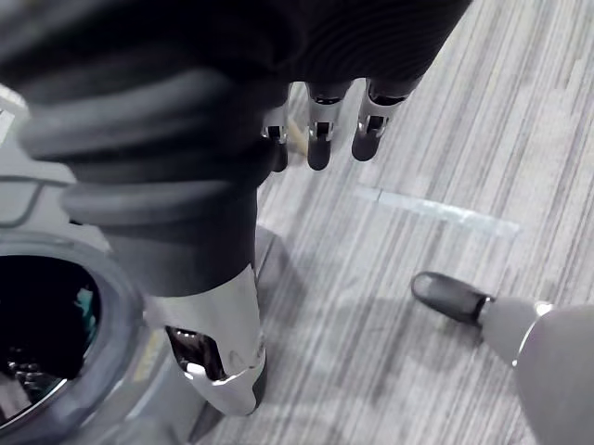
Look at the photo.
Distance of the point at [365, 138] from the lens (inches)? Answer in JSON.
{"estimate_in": 6.5}

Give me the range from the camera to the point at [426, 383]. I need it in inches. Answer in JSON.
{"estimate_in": 19.9}

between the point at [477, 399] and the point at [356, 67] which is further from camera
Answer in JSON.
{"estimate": "point at [477, 399]"}

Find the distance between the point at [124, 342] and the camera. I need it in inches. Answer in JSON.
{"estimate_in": 17.4}

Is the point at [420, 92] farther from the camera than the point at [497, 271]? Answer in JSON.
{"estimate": true}

